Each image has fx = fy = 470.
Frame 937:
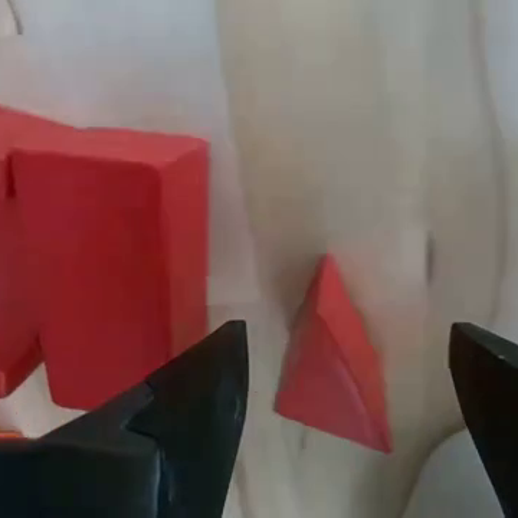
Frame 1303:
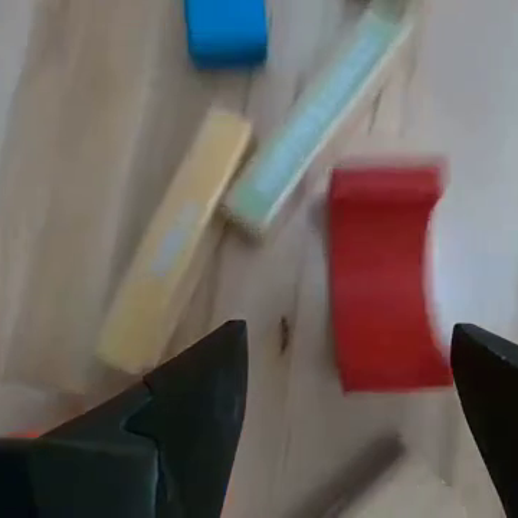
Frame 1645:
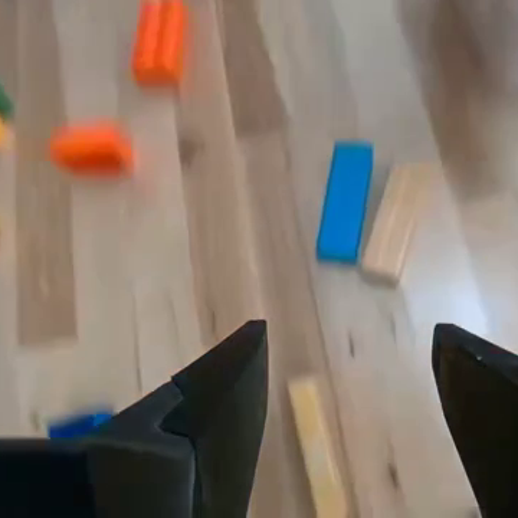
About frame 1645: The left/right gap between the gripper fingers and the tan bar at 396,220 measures 4.3 centimetres right.
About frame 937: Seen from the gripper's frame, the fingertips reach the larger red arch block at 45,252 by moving 6.4 centimetres left, 2.5 centimetres up and 0.7 centimetres back.
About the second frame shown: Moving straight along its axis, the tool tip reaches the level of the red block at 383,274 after 3.0 centimetres.
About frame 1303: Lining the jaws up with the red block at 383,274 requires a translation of 1.1 centimetres right and 0.5 centimetres up.
